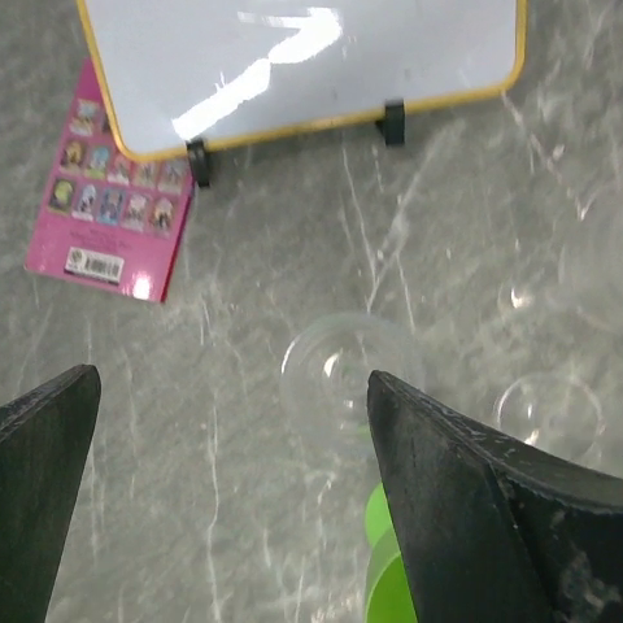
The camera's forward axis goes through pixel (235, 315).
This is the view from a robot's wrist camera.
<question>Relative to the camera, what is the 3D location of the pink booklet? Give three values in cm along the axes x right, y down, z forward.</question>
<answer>-10.5, -8.0, 43.0</answer>
